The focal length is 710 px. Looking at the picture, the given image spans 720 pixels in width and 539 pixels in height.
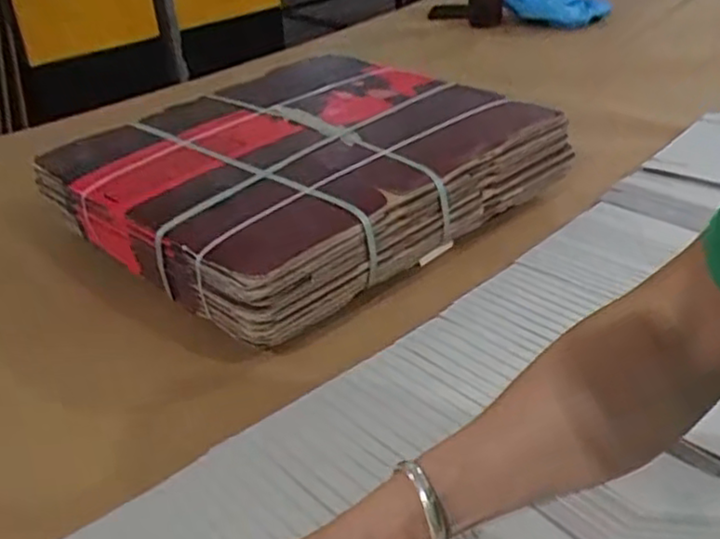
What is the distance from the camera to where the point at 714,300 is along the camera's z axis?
36.7cm

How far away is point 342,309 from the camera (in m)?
0.69

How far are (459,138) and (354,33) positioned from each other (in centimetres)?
82.2

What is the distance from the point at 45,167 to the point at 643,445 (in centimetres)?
75.1

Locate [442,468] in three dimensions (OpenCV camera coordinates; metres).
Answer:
(0.044, 0.108, 0.383)

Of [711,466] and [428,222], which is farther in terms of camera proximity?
[428,222]

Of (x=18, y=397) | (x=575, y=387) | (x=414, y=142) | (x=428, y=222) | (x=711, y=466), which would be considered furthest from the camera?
(x=414, y=142)

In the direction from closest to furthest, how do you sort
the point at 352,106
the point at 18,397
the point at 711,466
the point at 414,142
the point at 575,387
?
1. the point at 575,387
2. the point at 711,466
3. the point at 18,397
4. the point at 414,142
5. the point at 352,106

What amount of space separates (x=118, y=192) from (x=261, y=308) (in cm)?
27.4

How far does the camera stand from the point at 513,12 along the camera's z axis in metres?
1.51

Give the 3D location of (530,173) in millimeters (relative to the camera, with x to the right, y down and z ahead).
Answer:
(203, -115, 848)

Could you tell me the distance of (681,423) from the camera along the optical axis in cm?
39.7

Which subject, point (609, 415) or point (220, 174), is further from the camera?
point (220, 174)

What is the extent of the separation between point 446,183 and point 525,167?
14.4cm

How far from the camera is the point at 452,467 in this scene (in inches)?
15.04

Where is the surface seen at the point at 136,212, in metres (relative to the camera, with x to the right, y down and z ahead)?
(-0.229, -0.058, 0.727)

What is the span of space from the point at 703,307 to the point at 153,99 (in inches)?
56.08

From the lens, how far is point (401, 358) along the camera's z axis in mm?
664

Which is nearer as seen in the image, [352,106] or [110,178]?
[110,178]

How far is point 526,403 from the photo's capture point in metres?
0.39

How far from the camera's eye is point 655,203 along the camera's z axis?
843mm

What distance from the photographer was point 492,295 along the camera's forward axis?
0.74 metres

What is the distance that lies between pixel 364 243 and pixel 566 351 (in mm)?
318
